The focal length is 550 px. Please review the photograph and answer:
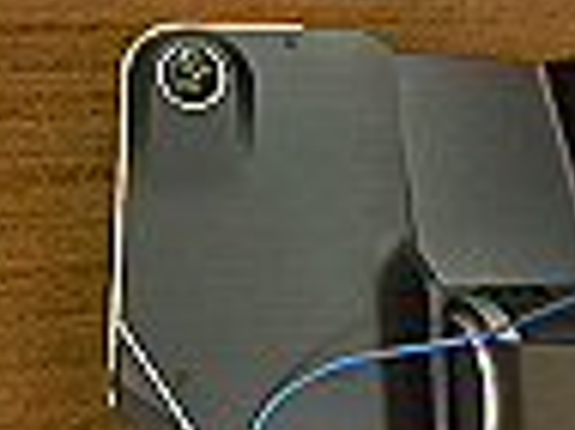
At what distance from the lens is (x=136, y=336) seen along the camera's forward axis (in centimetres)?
40.0

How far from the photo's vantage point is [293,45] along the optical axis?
47.7cm

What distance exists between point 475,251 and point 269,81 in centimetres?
23.3

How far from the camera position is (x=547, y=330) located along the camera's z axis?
342mm

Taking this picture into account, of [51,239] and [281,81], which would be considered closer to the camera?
[281,81]

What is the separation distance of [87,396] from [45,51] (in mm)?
440

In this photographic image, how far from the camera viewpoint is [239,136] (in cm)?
44.8

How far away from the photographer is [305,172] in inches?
17.58

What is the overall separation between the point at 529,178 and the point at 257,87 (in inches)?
10.74

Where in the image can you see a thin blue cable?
[432,342]

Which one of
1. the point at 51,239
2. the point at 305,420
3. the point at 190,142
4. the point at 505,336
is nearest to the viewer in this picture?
the point at 505,336

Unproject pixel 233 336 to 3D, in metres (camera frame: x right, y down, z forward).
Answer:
(-0.040, 0.090, 0.406)

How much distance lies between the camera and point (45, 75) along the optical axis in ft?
2.365

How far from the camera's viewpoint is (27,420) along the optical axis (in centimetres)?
64.5

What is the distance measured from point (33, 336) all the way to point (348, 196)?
0.445m

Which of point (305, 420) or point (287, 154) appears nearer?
point (305, 420)

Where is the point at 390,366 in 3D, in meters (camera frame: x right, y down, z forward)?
(0.075, 0.111, 0.393)

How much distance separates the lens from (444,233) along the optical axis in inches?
18.96
